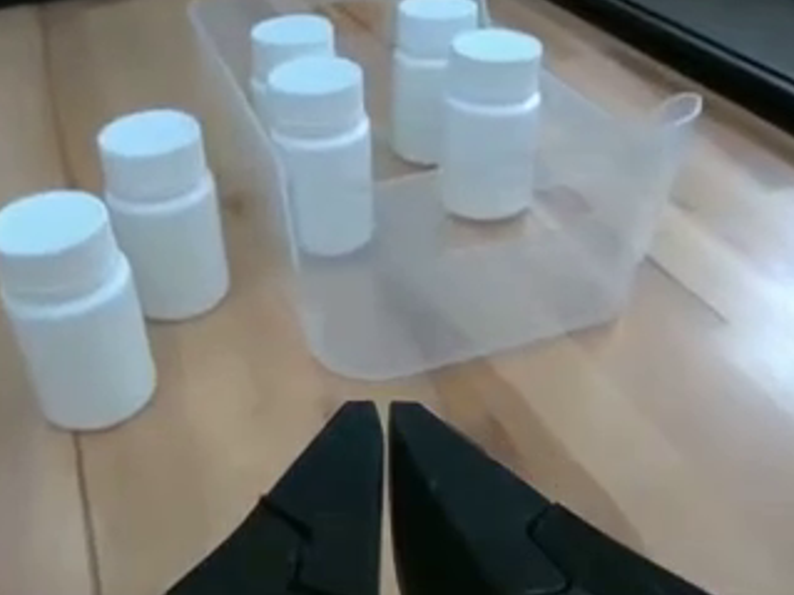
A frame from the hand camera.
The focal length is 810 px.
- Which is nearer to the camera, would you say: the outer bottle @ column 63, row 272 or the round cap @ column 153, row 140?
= outer bottle
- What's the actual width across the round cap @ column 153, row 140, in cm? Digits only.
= 3.4
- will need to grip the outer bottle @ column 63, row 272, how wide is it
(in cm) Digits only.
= 3.7
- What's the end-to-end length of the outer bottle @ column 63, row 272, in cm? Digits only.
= 7.7
